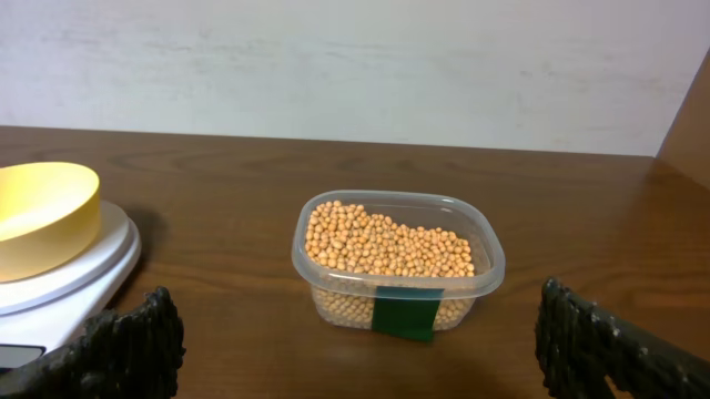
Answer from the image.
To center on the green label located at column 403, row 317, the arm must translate right.
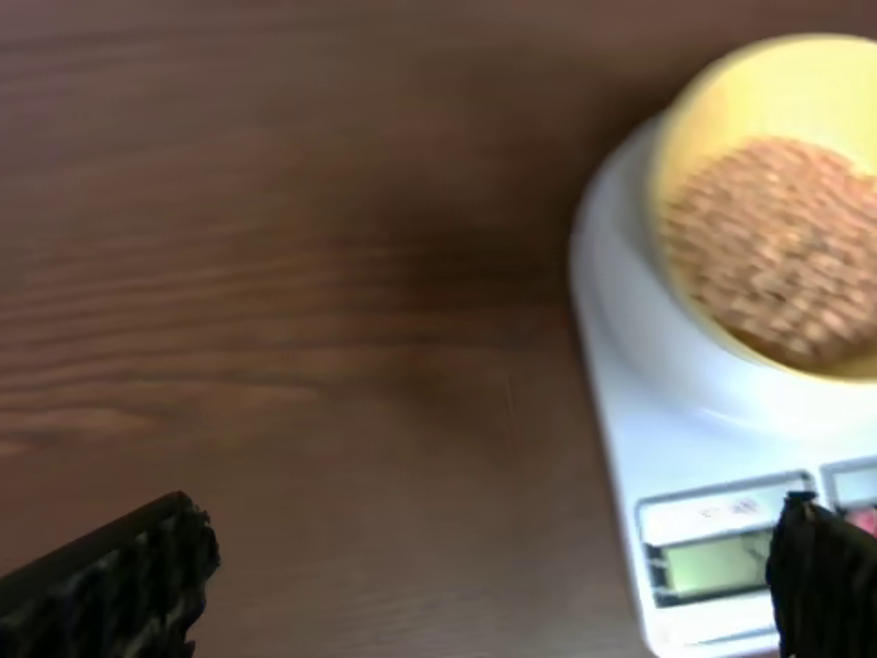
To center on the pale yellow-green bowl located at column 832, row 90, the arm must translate right.
